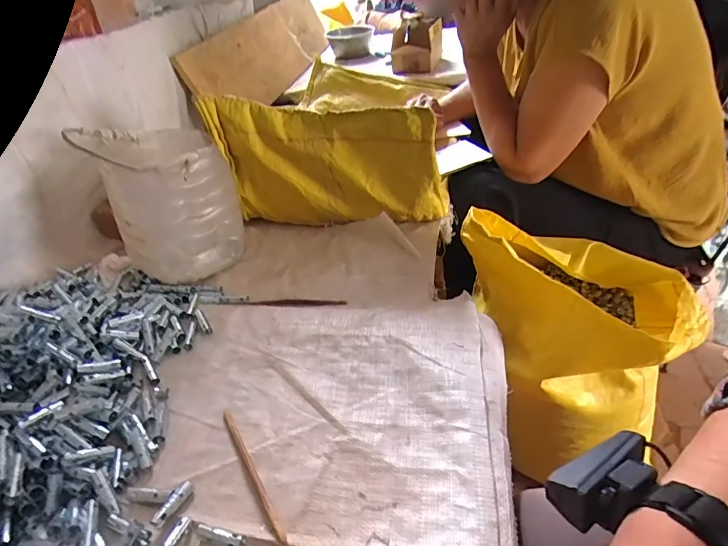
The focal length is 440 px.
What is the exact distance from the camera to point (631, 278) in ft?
2.035

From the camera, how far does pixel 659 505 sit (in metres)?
0.237

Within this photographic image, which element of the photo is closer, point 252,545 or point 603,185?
point 252,545

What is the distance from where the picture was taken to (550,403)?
53.0 cm

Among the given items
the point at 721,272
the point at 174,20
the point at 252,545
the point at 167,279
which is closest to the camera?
the point at 252,545

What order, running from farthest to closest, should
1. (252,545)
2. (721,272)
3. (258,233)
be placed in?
(721,272), (258,233), (252,545)

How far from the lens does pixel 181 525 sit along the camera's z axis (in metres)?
0.337

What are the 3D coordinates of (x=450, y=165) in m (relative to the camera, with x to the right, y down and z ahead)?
(0.172, -0.214, 0.865)

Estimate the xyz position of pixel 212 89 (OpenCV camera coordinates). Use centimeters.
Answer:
(-29.0, -35.0, 83.1)

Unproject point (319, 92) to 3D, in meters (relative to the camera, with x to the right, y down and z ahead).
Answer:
(-0.103, -0.420, 1.013)

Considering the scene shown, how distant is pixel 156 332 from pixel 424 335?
310 mm

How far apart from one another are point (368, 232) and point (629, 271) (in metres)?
0.373

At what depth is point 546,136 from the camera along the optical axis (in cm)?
66.5

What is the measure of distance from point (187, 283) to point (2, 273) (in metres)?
0.242

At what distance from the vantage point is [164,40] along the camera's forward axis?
0.754 meters

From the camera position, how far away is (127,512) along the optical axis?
359 millimetres

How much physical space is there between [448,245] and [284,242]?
0.855ft

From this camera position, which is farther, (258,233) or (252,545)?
(258,233)

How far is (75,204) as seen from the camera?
0.648 m

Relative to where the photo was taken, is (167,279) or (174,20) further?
(174,20)

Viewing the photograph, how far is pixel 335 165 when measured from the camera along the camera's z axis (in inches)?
23.22

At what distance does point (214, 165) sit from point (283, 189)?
105mm

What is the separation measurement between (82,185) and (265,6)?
0.658 metres
